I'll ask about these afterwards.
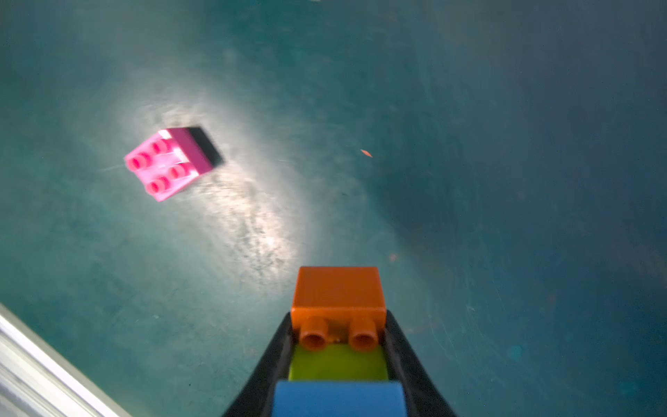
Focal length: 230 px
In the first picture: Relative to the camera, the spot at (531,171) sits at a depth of 16.2 centimetres.
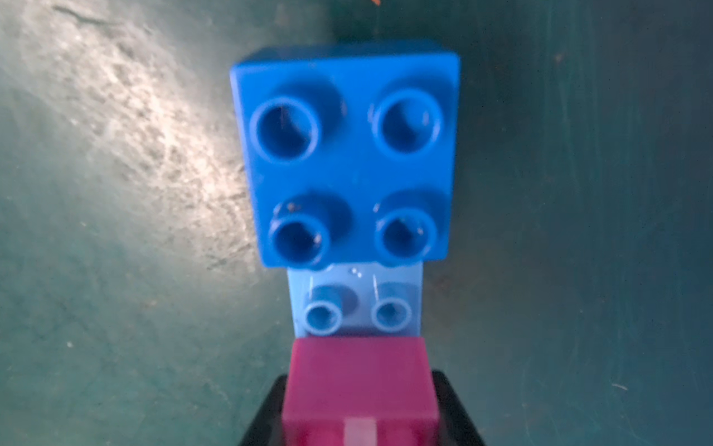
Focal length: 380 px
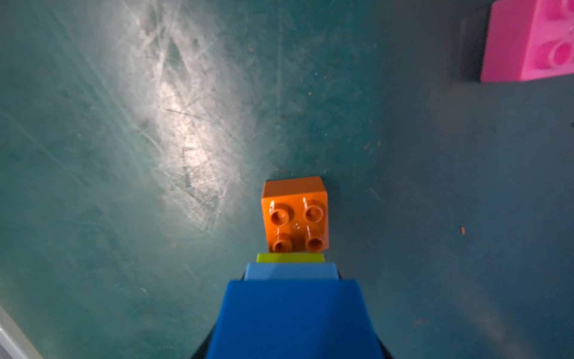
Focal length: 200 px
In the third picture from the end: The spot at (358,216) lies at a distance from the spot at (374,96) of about 7.6 centimetres.
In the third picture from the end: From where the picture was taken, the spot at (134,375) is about 21.0 centimetres away.
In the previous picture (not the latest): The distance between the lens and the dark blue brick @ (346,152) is 6.3 centimetres.
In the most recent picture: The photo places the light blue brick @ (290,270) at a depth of 7.4 centimetres.
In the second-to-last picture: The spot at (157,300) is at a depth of 11.2 centimetres.
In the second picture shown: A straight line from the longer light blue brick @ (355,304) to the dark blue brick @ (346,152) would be 3.8 centimetres long.
